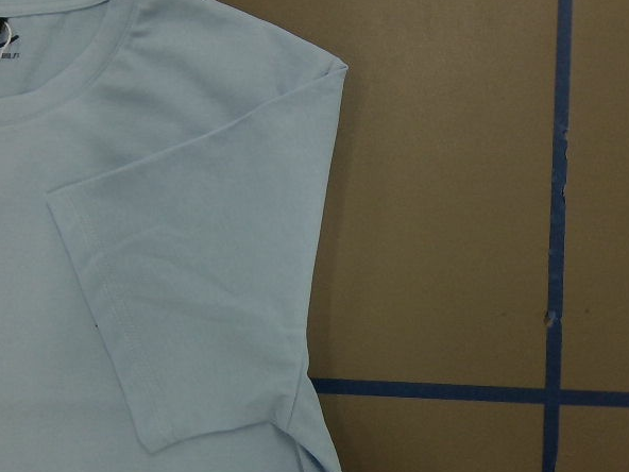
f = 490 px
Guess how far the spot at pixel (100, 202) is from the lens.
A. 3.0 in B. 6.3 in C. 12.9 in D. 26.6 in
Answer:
C. 12.9 in
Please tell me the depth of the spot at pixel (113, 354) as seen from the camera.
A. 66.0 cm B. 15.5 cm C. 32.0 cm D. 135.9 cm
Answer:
C. 32.0 cm
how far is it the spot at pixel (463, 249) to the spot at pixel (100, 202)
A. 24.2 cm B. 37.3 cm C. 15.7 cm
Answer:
A. 24.2 cm
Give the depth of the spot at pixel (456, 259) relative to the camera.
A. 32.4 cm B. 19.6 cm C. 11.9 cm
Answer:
A. 32.4 cm
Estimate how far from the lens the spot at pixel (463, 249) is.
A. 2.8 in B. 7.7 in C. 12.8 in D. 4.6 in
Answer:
C. 12.8 in
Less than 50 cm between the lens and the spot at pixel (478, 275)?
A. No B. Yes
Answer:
B. Yes
